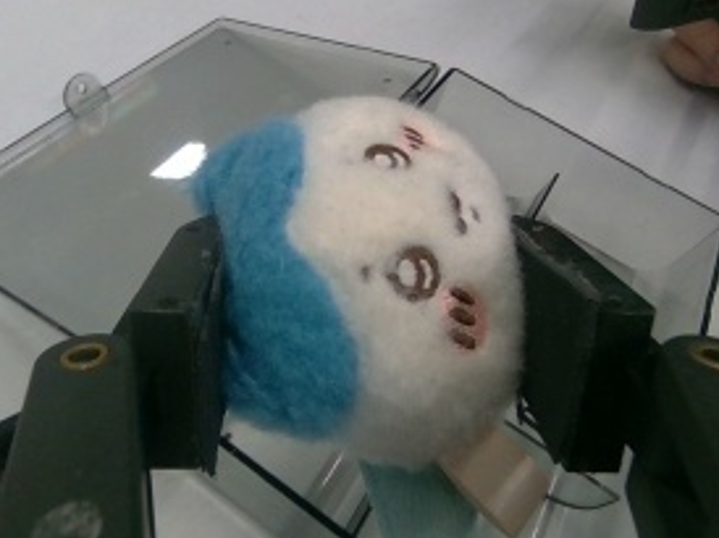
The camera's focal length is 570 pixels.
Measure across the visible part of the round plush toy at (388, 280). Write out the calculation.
True span: about 4.6 cm
Edge pixels: (227, 307), (515, 259)
Span in pixels = sqrt((515 - 227)^2 + (307 - 259)^2) = 292 px
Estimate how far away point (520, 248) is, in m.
0.092
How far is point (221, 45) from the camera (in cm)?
29.5
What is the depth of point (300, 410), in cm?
8.5
